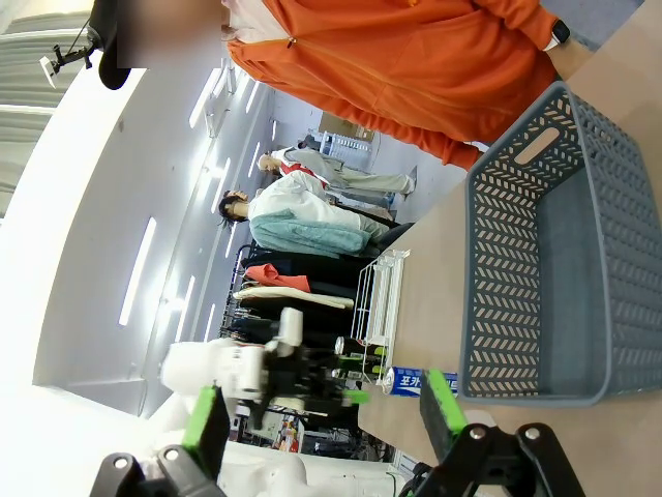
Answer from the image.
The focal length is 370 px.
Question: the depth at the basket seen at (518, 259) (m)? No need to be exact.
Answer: About 0.47 metres

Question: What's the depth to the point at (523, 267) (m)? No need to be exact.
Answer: About 0.47 metres

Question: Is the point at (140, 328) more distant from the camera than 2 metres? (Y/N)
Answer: Y

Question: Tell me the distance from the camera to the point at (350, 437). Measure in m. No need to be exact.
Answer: About 3.00 metres

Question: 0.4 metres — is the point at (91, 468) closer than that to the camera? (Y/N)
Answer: N

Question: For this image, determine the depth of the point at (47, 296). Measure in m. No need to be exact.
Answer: About 1.82 metres

